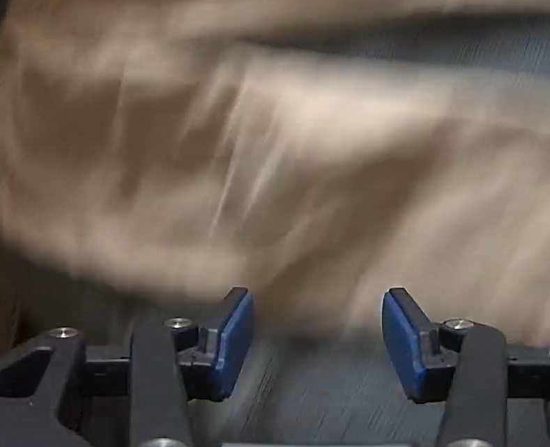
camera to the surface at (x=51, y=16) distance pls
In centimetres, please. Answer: ~60 cm
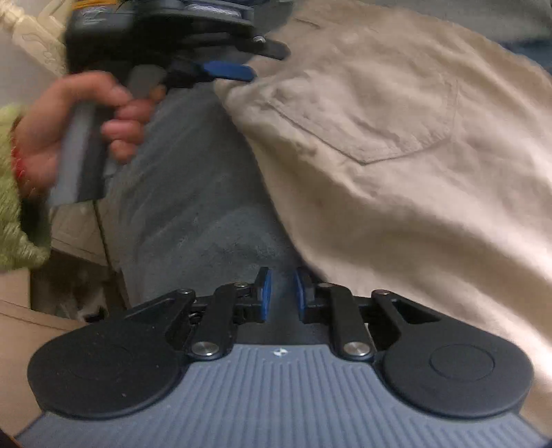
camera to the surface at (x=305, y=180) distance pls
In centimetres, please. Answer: ~18 cm
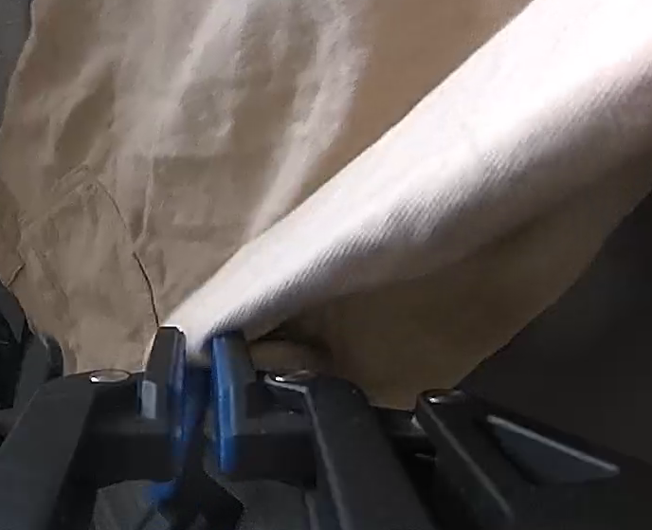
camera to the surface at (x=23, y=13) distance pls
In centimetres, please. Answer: ~36 cm
